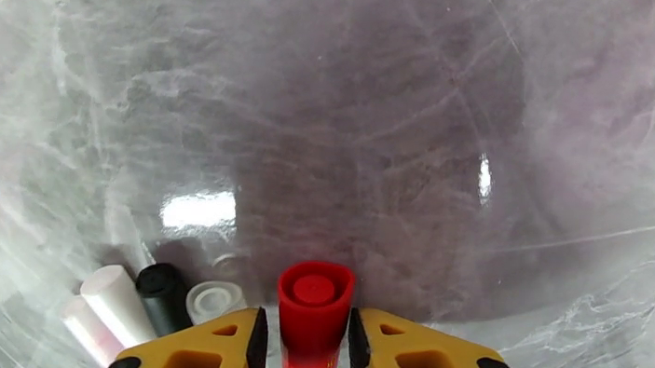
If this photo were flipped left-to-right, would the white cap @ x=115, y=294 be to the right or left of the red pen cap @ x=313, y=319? right
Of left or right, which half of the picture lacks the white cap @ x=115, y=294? right
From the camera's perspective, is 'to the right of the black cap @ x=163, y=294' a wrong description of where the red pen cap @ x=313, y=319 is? no
